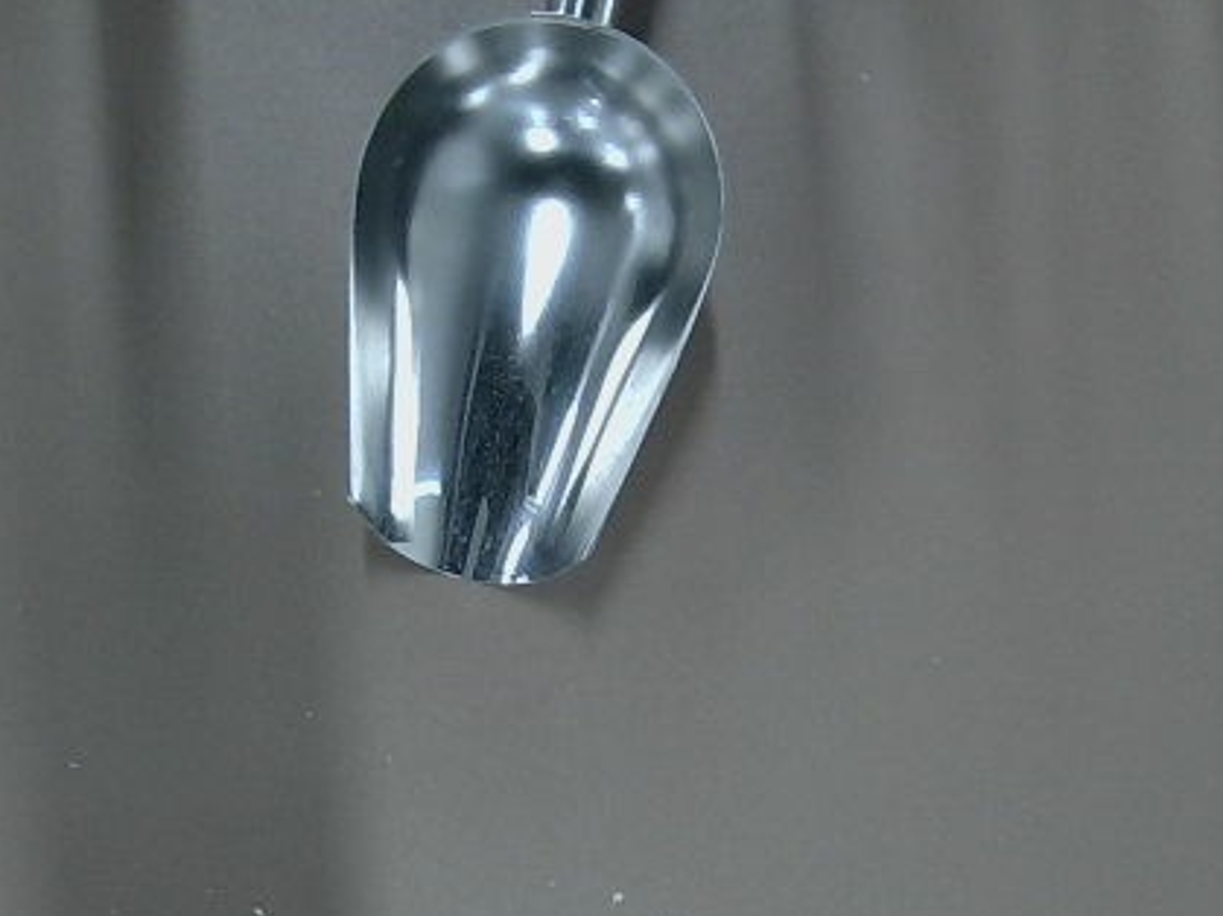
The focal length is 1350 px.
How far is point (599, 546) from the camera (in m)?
0.38
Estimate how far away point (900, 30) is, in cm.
38.1
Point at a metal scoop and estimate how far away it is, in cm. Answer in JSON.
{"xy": [535, 293], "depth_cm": 35.5}
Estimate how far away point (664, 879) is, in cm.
37.5
